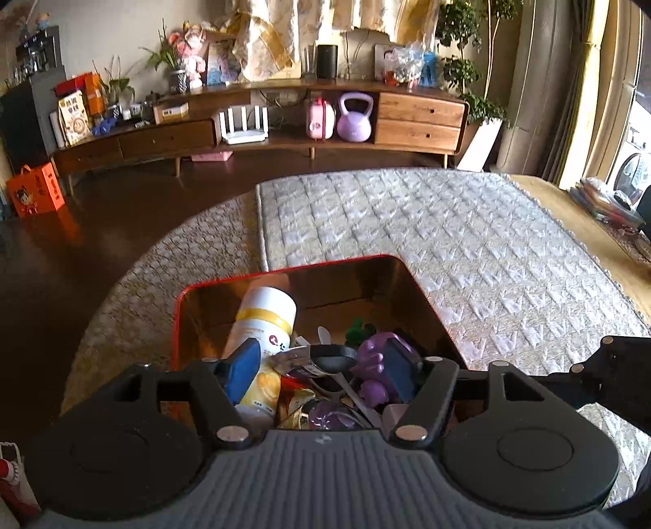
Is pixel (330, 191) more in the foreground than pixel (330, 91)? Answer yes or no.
Yes
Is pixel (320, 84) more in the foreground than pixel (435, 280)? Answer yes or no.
No
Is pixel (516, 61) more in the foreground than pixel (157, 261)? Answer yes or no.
No
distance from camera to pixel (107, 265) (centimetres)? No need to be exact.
108
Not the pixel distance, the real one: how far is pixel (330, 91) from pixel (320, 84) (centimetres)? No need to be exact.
8
